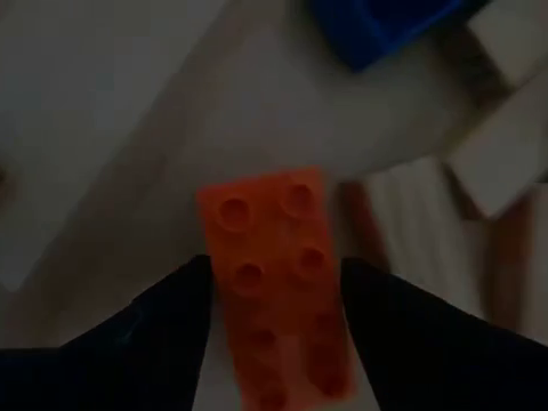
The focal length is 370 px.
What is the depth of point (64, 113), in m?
0.11
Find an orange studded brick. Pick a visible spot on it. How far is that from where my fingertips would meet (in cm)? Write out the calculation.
Where the fingertips would meet: pixel (279, 270), depth ≈ 10.9 cm
Orange studded brick: pixel (275, 247), depth ≈ 9.2 cm
Ahead = object depth - fingertip depth = 9.2 - 10.9 = -1.7 cm
Right of the fingertips ≈ -0.3 cm
Down from the fingertips ≈ -0.9 cm
Distance = √(ahead² + right² + down²) = √((-1.7)² + (-0.3)² + (-0.9)²) = 1.9 cm
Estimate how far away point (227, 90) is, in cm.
11.2
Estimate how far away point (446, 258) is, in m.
0.12
